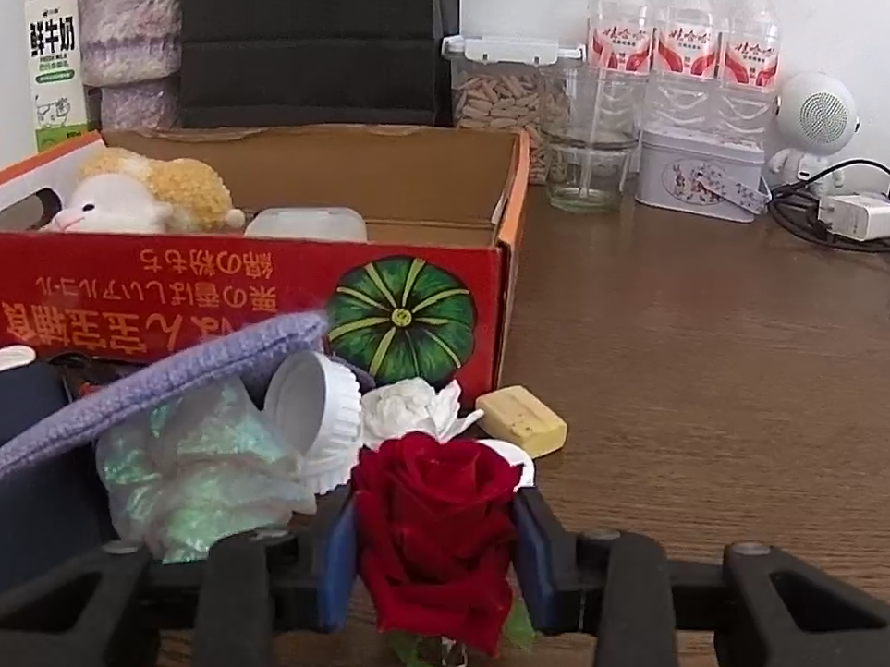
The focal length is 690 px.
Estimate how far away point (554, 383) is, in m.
0.302
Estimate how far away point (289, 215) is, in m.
0.351
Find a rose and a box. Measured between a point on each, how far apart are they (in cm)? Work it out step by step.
Rose: pixel (432, 504), depth ~ 12.2 cm
Box: pixel (417, 300), depth ~ 25.6 cm
Offset across the image ~ 4.5 cm
Depth offset = 25.6 - 12.2 = 13.4 cm
Total distance = sqrt(offset across the image**2 + depth offset**2) = sqrt(4.5**2 + 13.4**2) = 14.1 cm
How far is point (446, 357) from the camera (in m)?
0.267
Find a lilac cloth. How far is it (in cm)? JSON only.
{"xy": [248, 355], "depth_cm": 14.8}
